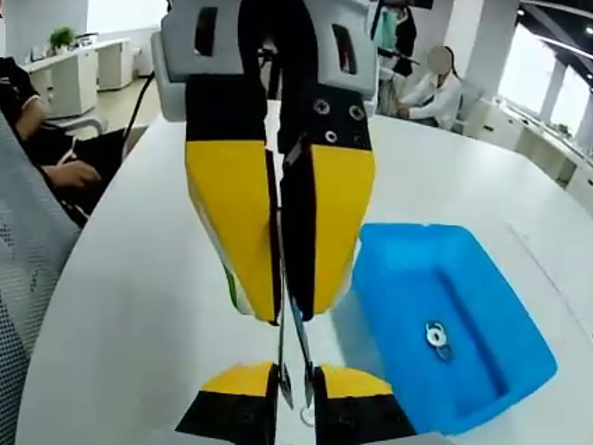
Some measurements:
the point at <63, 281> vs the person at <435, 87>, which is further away The person at <435, 87> is the more distant one.
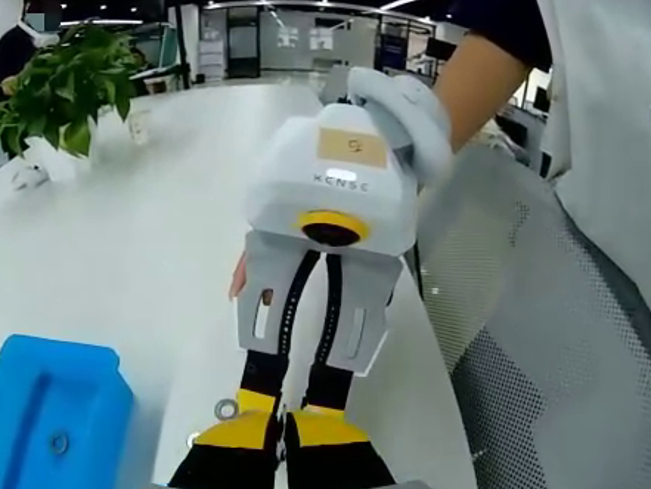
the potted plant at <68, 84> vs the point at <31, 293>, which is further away The potted plant at <68, 84> is the more distant one.
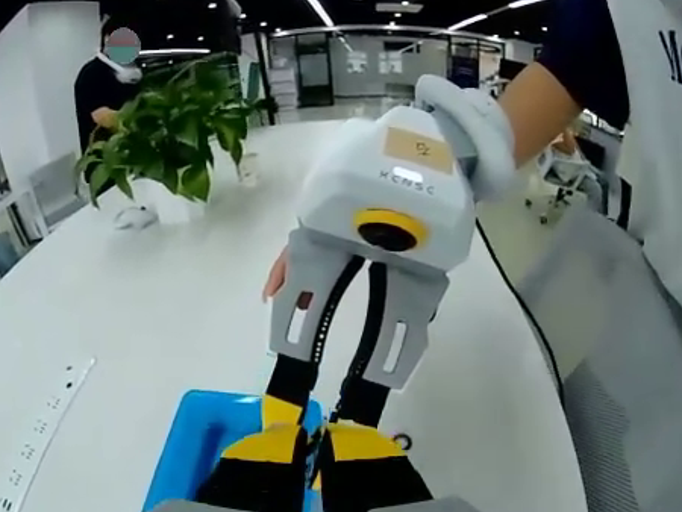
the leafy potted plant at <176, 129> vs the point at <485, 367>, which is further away The leafy potted plant at <176, 129> is the more distant one.
